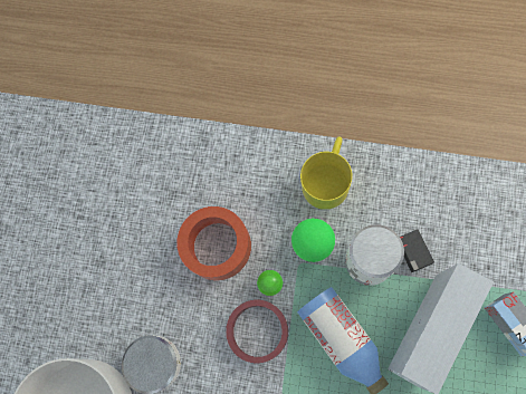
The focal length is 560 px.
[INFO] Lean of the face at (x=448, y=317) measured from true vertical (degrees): 90
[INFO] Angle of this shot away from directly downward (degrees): 16
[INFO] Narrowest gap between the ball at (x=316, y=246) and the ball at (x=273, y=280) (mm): 40
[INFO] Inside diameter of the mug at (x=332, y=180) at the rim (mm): 75
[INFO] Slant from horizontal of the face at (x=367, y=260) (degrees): 0
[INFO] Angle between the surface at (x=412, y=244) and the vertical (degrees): 90
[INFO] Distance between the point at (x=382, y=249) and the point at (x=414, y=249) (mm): 105
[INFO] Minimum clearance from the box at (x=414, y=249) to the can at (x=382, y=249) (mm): 15
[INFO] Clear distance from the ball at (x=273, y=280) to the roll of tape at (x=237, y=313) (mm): 9
